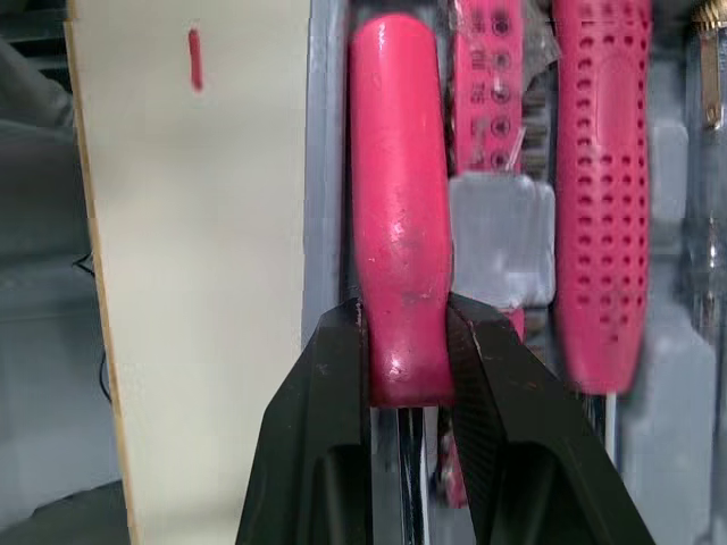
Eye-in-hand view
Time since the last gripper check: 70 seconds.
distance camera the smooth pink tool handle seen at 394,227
0.092 metres
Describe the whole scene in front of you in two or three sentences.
My black gripper fingers are closed around a smooth pink tool handle above a grey moulded tray. Other pink tools sit in the tray, including a handle covered in small dots and a strip holding metal bits. To the left is a pale board with a short red mark near its top.
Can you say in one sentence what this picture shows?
It shows a black gripper holding a pink handle over a grey tray of pink tools, beside a pale board.
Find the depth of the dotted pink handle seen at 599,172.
0.106 metres
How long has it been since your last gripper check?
It has been 70 seconds since my last gripper check.
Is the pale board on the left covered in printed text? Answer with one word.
No
